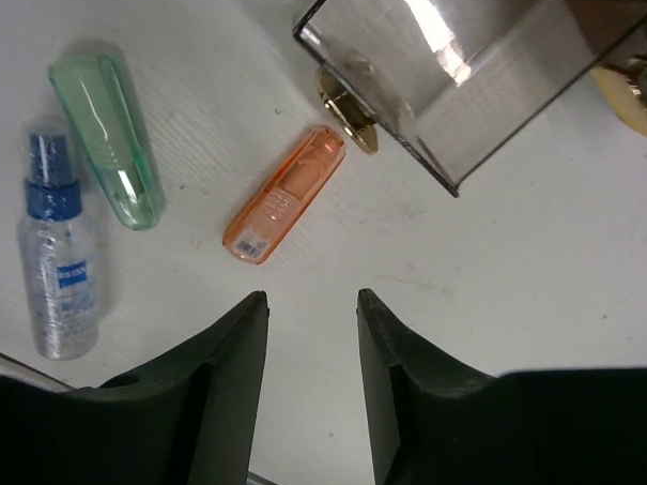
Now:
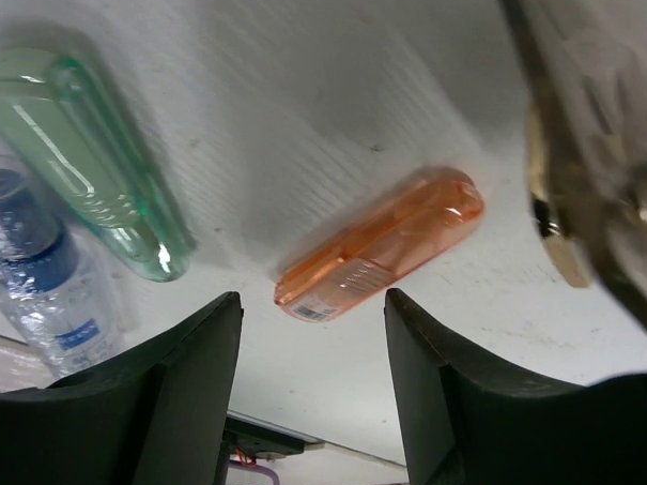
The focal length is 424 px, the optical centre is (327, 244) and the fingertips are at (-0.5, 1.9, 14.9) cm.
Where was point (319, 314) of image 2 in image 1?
[254, 248]
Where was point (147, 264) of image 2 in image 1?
[132, 208]
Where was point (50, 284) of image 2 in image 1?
[67, 213]
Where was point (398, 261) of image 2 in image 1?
[303, 190]
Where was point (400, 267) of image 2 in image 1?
[305, 194]
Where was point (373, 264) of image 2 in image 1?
[288, 193]
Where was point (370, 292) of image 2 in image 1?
[289, 222]
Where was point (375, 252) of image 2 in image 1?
[288, 181]
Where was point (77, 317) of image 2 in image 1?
[77, 252]
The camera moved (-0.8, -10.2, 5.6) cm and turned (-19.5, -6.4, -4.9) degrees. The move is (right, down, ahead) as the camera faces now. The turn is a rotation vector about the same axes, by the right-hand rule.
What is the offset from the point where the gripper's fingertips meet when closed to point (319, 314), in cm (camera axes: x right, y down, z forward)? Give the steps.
In image 1: (254, 248)
Lens distortion: small
Corrected for the turn = (254, 248) rotated by (19.5, 6.4, 4.9) degrees = (306, 95)
Disparity in y = 95 − 314 = -219 px
Pixels from centre = 95 − 244 = -149 px
Depth = (focal length × move down − pixels from centre × move ahead) / disparity = (424 × (-10.2) − (-149) × 5.6) / (-219) = (-4324.8 − (-834.4)) / (-219) = -3490.4 / (-219) = 15.9 cm
Right of the camera = (x − centre x) × depth / focal length = (319 − 327) × 15.9 / 424 = -0.3 cm
Down from the camera = (y − centre y) × depth / focal length = (314 − 244) × 15.9 / 424 = 2.6 cm
Offset = (right, down, depth) − fingertips = (-0.3, 2.6, 15.9) − (-0.5, 1.9, 14.9) = (0.2, 0.7, 1.0) cm
Between the fingers? maybe
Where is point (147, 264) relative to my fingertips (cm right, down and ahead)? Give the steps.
In image 1: (132, 208)
Lens distortion: small
Corrected for the turn = (132, 208) rotated by (19.5, 6.4, 4.9) degrees = (182, 41)
Disparity in y = 41 − 264 = -223 px
Pixels from centre = 41 − 244 = -203 px
Depth = (focal length × move down − pixels from centre × move ahead) / disparity = (424 × (-10.2) − (-203) × 5.6) / (-223) = (-4324.8 − (-1136.8)) / (-223) = -3188 / (-223) = 14.3 cm
Right of the camera = (x − centre x) × depth / focal length = (147 − 327) × 14.3 / 424 = -6.1 cm
Down from the camera = (y − centre y) × depth / focal length = (264 − 244) × 14.3 / 424 = 0.7 cm
Offset = (right, down, depth) − fingertips = (-6.1, 0.7, 14.3) − (-0.5, 1.9, 14.9) = (-5.6, -1.2, -0.6) cm
Between the fingers? no
